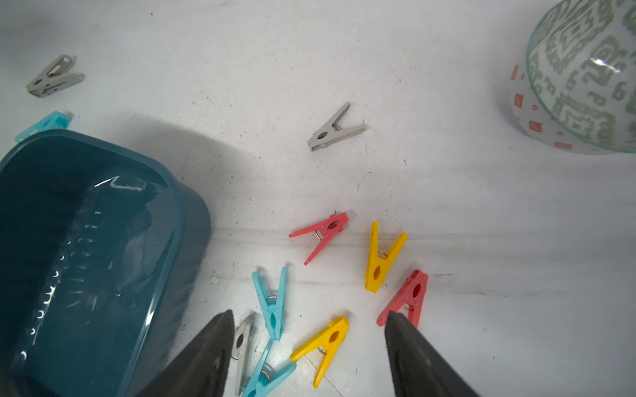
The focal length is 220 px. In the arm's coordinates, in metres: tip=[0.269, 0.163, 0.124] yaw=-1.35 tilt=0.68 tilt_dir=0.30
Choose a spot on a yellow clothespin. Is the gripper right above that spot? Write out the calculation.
Yellow clothespin: pixel (325, 346)
Going straight down, the gripper lands at: (319, 286)
Error right in the image ≈ 0.006 m
Error up in the image ≈ -0.042 m
Image right, in the arm's axes = (cos(yaw), sin(yaw)) = (cos(-1.35), sin(-1.35)) = (0.219, -0.976)
Image up, in the arm's axes = (-sin(yaw), cos(yaw)) = (0.976, 0.219)
Move = error right × image right + error up × image up = 0.006 × (0.219, -0.976) + (-0.042) × (0.976, 0.219) = (-0.040, -0.015) m
Goal = tip + move = (0.269, 0.163) + (-0.040, -0.015) = (0.229, 0.148) m
Distance to move = √((-0.040)² + (-0.015)²) = 0.043 m
Lined up (within 0.02 m)? 0.043 ≥ 0.02, so no
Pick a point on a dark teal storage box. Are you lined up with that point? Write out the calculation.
Dark teal storage box: pixel (86, 240)
Going straight down, the gripper lands at: (319, 286)
Error right in the image ≈ -0.232 m
Error up in the image ≈ 0.036 m
Image right, in the arm's axes = (cos(yaw), sin(yaw)) = (cos(-1.35), sin(-1.35)) = (0.219, -0.976)
Image up, in the arm's axes = (-sin(yaw), cos(yaw)) = (0.976, 0.219)
Move = error right × image right + error up × image up = -0.232 × (0.219, -0.976) + 0.036 × (0.976, 0.219) = (-0.016, 0.234) m
Goal = tip + move = (0.269, 0.163) + (-0.016, 0.234) = (0.253, 0.397) m
Distance to move = √((-0.016)² + 0.234²) = 0.235 m
Lined up (within 0.02 m)? 0.235 ≥ 0.02, so no
